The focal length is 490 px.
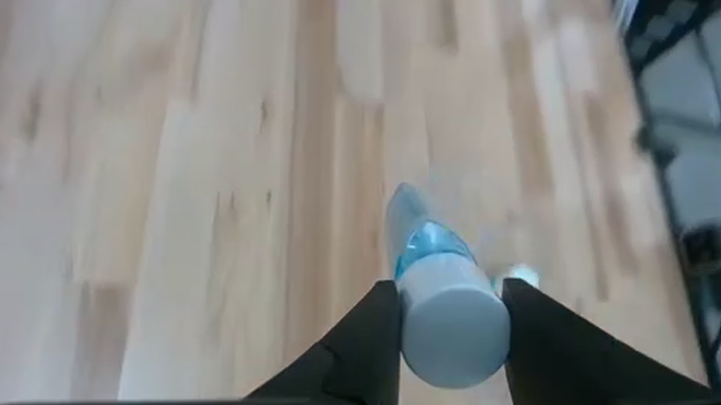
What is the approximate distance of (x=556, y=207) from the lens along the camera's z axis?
1.509 ft

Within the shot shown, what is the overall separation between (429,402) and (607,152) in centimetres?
33.6

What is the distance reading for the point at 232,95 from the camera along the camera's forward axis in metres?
0.41

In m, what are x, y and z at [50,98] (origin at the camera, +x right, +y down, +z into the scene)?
(-0.220, -0.074, 0.371)

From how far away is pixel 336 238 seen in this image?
1.270ft

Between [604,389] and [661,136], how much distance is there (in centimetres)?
58.4

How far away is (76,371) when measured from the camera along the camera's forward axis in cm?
30.9

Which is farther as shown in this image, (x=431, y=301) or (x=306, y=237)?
(x=306, y=237)

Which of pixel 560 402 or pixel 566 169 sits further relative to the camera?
pixel 566 169

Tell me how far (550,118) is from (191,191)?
361mm

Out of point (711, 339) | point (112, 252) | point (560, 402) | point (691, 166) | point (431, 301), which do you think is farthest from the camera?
point (691, 166)

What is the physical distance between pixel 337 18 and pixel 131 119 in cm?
20.9

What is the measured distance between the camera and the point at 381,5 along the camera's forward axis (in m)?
0.50

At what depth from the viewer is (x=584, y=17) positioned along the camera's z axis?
589mm

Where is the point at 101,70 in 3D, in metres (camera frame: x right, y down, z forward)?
(-0.194, -0.100, 0.390)

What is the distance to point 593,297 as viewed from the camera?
1.414 feet

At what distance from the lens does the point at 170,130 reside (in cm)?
38.6

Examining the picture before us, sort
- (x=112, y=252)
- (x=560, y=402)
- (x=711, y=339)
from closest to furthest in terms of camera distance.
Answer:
(x=560, y=402)
(x=112, y=252)
(x=711, y=339)

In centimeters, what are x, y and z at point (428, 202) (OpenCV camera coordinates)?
(6.0, 0.0, 42.3)

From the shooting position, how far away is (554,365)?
0.07 meters

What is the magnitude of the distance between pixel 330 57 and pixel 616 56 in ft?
1.21

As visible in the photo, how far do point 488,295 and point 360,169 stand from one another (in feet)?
1.07
